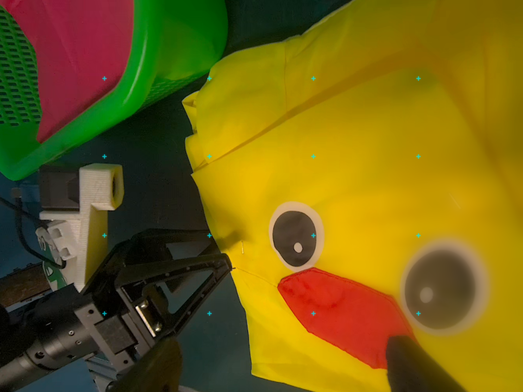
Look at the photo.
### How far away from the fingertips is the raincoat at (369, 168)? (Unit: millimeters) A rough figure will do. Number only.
118

